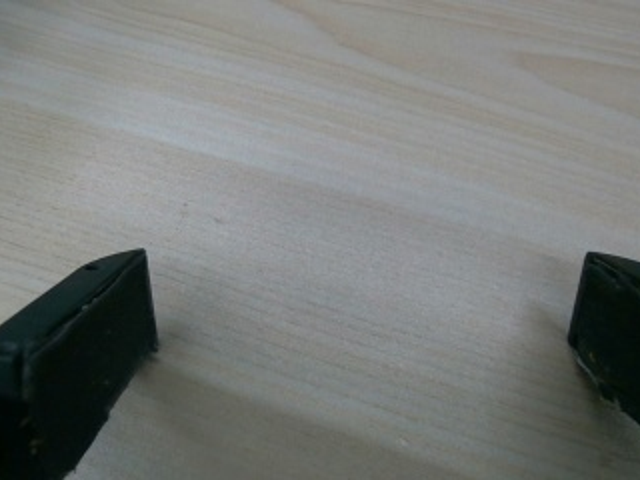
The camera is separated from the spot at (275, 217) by 4.3 in.
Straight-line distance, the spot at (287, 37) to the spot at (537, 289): 4.2 in.
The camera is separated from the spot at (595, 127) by 4.8 in.
